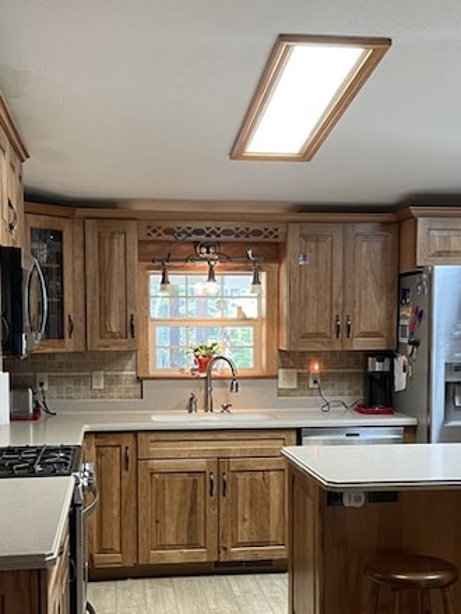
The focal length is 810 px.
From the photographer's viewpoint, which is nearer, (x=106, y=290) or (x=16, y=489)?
(x=16, y=489)

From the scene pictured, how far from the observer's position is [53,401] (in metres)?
5.05

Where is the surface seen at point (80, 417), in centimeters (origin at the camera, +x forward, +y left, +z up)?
(477, 89, -66)

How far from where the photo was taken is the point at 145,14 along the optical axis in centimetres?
281

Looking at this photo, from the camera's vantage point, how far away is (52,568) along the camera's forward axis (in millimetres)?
2038

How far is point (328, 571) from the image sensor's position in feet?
9.56

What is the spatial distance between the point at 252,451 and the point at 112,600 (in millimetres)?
1128

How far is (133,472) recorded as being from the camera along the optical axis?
447 cm

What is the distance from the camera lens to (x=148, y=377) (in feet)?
17.0

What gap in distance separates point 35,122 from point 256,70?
43.0 inches

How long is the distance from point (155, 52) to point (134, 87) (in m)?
0.34

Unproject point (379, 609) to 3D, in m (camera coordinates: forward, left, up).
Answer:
(2.94, -0.56, -1.14)

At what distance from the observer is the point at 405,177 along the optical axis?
4.67 m

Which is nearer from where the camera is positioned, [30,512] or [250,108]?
[30,512]

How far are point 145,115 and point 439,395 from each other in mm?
2268

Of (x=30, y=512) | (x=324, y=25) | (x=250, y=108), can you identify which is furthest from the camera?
(x=250, y=108)

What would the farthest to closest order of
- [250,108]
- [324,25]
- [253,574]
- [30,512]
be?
[253,574] > [250,108] > [324,25] > [30,512]

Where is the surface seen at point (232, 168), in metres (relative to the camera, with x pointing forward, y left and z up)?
(4.48, -0.01, 0.74)

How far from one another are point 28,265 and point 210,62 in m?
1.57

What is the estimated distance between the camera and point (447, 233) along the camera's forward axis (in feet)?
16.0

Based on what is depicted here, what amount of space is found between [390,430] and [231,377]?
1111 mm

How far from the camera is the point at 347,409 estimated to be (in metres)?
5.28

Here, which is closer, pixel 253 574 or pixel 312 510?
pixel 312 510
